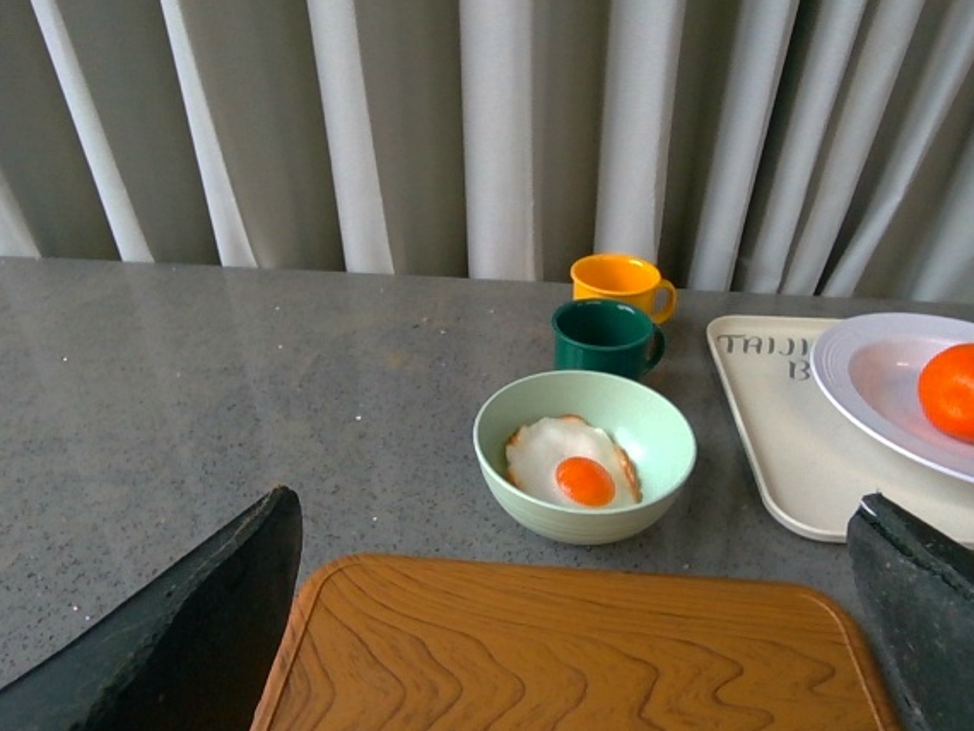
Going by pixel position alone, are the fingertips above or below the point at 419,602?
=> In the frame, the fingertips are above the point at 419,602.
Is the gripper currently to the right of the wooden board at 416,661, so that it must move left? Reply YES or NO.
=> YES
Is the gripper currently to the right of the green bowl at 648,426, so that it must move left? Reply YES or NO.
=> NO
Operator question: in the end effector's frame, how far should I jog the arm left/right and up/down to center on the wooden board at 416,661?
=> The in-plane displacement from the gripper axis to the wooden board at 416,661 amounts to 5.2 centimetres left and 21.2 centimetres down.
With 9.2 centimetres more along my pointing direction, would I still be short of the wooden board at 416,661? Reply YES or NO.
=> YES
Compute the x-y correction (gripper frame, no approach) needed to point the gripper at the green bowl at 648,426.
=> In the gripper frame, pointing the fingers straight at the green bowl at 648,426 calls for a shift of 8.1 centimetres right and 18.0 centimetres down.
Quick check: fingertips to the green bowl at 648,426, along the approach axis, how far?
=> To be level with the green bowl at 648,426, the gripper must still advance 28.1 centimetres.
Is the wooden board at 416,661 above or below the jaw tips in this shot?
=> The wooden board at 416,661 appears below the jaw tips in the shot.
